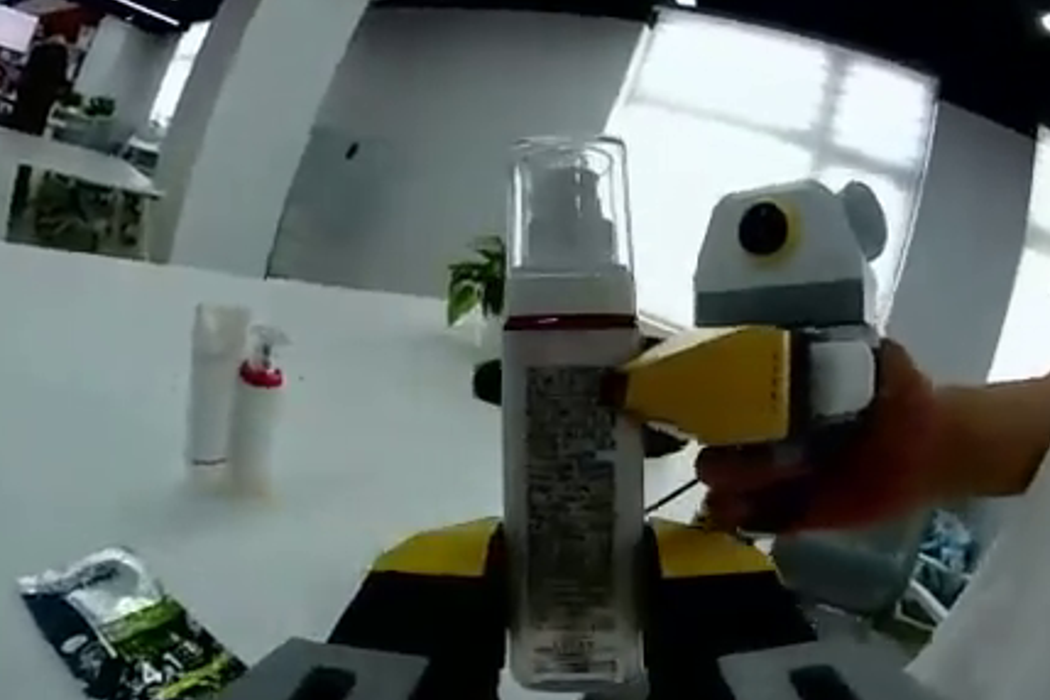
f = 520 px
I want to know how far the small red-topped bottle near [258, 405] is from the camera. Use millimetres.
406 mm
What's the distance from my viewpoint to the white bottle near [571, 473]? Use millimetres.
96 mm
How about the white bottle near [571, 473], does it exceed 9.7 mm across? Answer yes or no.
Yes
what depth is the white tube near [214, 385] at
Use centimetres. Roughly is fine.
37 cm
